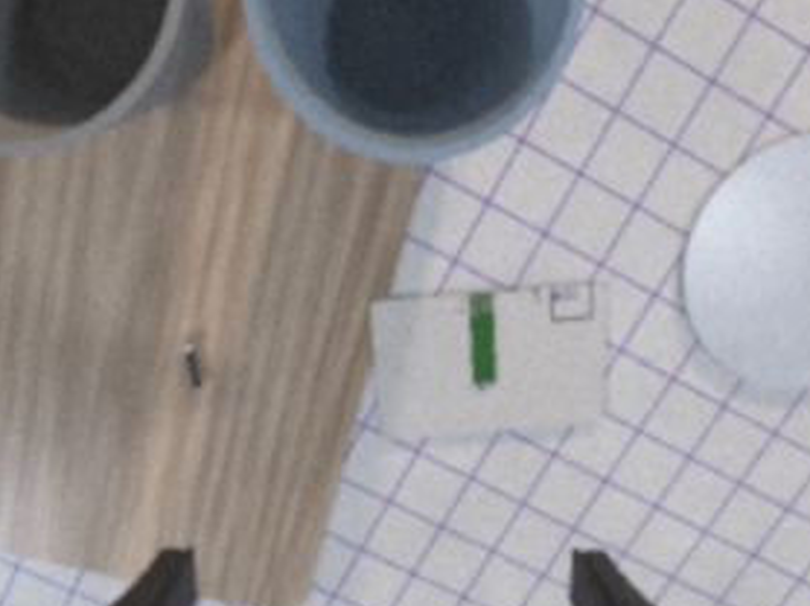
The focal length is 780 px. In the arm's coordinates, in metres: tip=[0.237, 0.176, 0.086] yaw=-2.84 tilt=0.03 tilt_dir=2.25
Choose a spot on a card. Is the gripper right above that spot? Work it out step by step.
Card: at (488, 359)
Where the gripper would land: (380, 378)
Offset right in the image ≈ 0.040 m
Offset up in the image ≈ 0.007 m
Image right, in the arm's axes = (cos(yaw), sin(yaw)) = (cos(-2.84), sin(-2.84)) = (-0.955, -0.297)
Image up, in the arm's axes = (-sin(yaw), cos(yaw)) = (0.297, -0.955)
Move = offset right · image right + offset up · image up = 0.040 · (-0.955, -0.297) + 0.007 · (0.297, -0.955) = (-0.036, -0.019) m
New position = tip + move = (0.237, 0.176) + (-0.036, -0.019) = (0.201, 0.157) m
Length of the move = √((-0.036)² + (-0.019)²) = 0.041 m
Lined up (within 0.02 m)? 0.041 ≥ 0.02, so no
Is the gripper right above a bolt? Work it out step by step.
Bolt: at (190, 362)
Where the gripper would land: (380, 378)
Offset right in the image ≈ -0.070 m
Offset up in the image ≈ 0.007 m
Image right, in the arm's axes = (cos(yaw), sin(yaw)) = (cos(-2.84), sin(-2.84)) = (-0.955, -0.297)
Image up, in the arm's axes = (-sin(yaw), cos(yaw)) = (0.297, -0.955)
Move = offset right · image right + offset up · image up = -0.070 · (-0.955, -0.297) + 0.007 · (0.297, -0.955) = (0.069, 0.014) m
New position = tip + move = (0.237, 0.176) + (0.069, 0.014) = (0.306, 0.190) m
Length of the move = √(0.069² + 0.014²) = 0.070 m
Lined up (within 0.02 m)? 0.070 ≥ 0.02, so no
